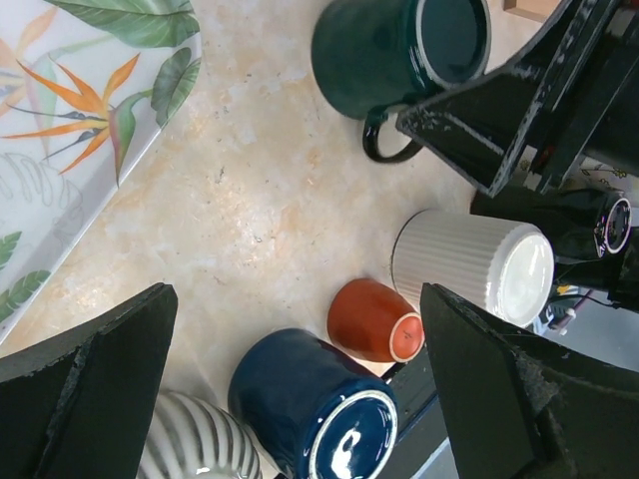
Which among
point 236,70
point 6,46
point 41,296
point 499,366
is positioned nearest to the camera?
point 499,366

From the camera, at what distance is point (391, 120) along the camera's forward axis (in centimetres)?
35.2

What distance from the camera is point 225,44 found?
0.860 feet

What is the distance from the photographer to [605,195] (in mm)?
360

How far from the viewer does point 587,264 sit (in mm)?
473

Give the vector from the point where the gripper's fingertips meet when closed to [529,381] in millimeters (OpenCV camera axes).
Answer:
(47, 7, -66)

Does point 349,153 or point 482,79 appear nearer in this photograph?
point 482,79

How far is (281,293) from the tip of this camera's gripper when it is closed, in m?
0.168

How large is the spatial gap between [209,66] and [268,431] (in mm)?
226

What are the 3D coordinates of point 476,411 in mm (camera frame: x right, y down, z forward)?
(38, 42, 106)

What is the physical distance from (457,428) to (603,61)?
17.6 centimetres

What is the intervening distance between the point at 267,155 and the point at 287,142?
0.060ft

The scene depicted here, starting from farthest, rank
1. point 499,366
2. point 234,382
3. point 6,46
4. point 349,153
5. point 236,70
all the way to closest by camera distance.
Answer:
1. point 349,153
2. point 234,382
3. point 236,70
4. point 6,46
5. point 499,366

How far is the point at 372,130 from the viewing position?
0.339 metres

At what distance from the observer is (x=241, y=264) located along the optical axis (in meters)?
0.292

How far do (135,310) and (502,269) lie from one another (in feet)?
0.858

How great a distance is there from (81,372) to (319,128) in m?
0.258

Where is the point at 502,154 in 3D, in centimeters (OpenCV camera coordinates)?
(9.6, -4.5, 23.1)

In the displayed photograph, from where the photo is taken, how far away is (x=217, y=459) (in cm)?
22.0

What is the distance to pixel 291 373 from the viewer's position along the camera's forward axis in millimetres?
273

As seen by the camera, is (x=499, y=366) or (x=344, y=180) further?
(x=344, y=180)

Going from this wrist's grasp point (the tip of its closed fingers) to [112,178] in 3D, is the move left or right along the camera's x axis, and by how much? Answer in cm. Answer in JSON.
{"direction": "left", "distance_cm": 10.2}

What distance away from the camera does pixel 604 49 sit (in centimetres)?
19.6

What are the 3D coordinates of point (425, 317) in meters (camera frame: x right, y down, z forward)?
(0.035, 0.026, 0.146)

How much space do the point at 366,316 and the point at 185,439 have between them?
0.509 ft

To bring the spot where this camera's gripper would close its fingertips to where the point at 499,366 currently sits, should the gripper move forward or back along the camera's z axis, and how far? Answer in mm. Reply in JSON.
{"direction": "back", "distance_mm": 55}

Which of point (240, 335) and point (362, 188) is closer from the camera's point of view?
point (240, 335)
